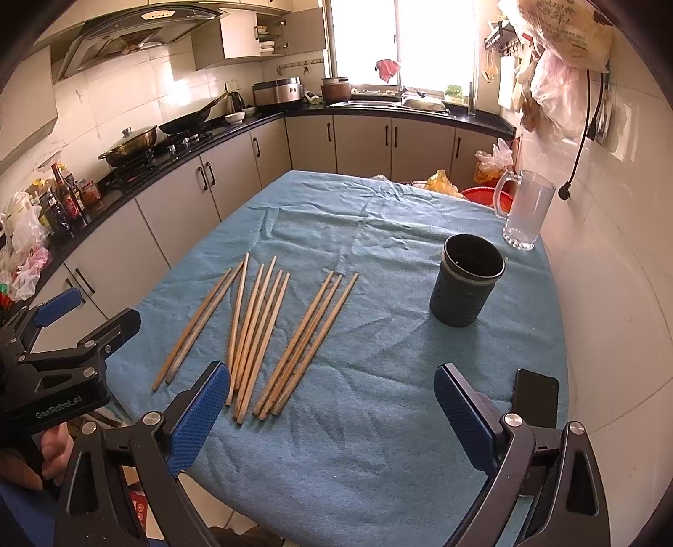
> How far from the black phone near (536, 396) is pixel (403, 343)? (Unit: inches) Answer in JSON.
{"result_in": 7.9}
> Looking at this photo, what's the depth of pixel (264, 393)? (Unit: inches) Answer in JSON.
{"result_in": 10.7}
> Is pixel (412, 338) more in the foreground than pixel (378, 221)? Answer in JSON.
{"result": true}
